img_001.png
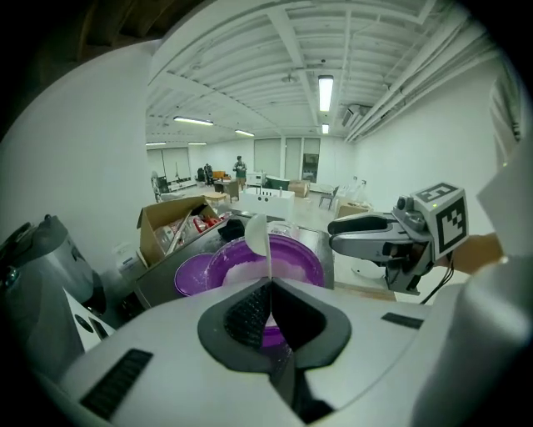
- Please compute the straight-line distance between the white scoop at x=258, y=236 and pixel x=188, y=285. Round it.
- 12 inches.
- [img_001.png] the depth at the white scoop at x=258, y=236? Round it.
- 5 inches.
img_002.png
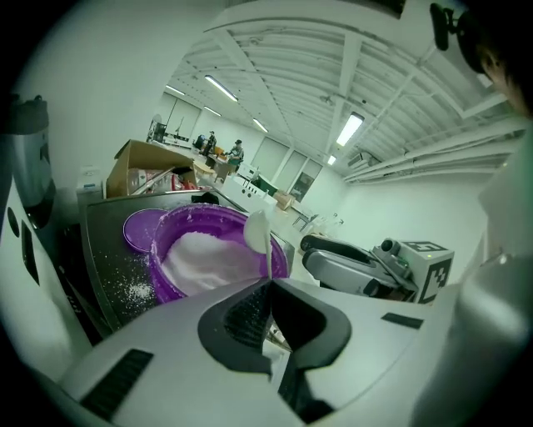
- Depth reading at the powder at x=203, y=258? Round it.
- 7 inches.
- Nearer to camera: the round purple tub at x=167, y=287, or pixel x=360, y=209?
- The round purple tub at x=167, y=287.
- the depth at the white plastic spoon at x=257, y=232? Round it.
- 5 inches.
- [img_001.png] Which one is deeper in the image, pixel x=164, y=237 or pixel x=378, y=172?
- Pixel x=378, y=172.
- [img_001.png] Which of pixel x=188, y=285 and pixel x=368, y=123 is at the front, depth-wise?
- Pixel x=188, y=285.
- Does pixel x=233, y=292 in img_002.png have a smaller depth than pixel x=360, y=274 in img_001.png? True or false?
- True.
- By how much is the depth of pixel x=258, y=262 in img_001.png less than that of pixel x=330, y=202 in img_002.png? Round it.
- 179 inches.
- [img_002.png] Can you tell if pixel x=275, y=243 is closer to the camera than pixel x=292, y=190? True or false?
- True.
